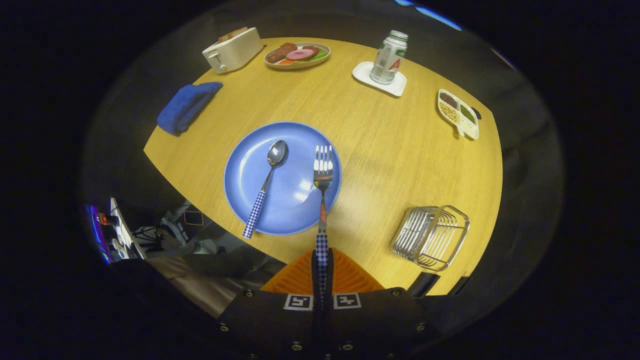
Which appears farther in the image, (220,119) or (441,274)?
(220,119)

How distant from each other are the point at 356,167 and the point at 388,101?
21.4 cm

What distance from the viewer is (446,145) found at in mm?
297

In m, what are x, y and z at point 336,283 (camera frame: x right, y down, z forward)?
(0.008, 0.070, 0.086)

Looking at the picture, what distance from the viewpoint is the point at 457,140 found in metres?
0.300

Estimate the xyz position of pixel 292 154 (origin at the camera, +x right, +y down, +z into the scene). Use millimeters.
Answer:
(-56, -66, 283)

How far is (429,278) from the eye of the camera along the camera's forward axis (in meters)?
0.231

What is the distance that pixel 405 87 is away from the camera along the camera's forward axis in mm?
326

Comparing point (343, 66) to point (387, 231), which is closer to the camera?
point (387, 231)

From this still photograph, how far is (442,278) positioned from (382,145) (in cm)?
37.2

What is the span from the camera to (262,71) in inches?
13.19

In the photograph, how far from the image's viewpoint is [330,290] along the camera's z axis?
78 millimetres

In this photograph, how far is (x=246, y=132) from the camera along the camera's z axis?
298 mm

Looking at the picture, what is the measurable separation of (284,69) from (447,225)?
1.970 feet

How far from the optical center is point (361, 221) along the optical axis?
27.0 centimetres

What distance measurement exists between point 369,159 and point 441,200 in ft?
0.607
